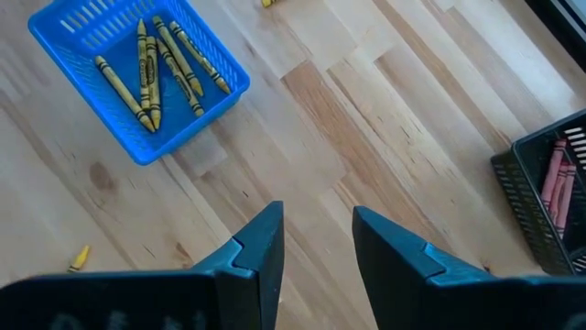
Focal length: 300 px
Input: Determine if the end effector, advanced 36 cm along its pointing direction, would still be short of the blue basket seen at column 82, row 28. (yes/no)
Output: No
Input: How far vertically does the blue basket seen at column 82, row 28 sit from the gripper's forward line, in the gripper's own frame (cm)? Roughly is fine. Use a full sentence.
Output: In gripper coordinates, the vertical delta from the gripper's pointing axis to the blue basket seen at column 82, row 28 is 8 cm up.
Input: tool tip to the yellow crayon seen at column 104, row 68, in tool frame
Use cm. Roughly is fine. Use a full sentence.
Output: The end effector reaches the yellow crayon seen at column 104, row 68 with its fingertips after moving 20 cm to the left, 4 cm up and 21 cm forward.
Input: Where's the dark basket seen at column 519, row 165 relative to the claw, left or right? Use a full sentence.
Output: Relative to the end effector, the dark basket seen at column 519, row 165 falls on the right.
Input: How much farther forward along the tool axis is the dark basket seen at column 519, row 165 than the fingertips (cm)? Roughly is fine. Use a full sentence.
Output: The fingertips would draw level with the dark basket seen at column 519, row 165 after a forward move of 15 cm.
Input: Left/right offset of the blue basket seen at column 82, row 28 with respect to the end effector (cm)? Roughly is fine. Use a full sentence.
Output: Lining my fingers up with the blue basket seen at column 82, row 28 takes a sideways move of 21 cm to the left.
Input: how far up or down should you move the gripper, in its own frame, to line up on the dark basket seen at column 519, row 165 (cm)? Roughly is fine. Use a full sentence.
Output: For the arm to point straight at the dark basket seen at column 519, row 165, its up/down shift in gripper coordinates is 4 cm down.
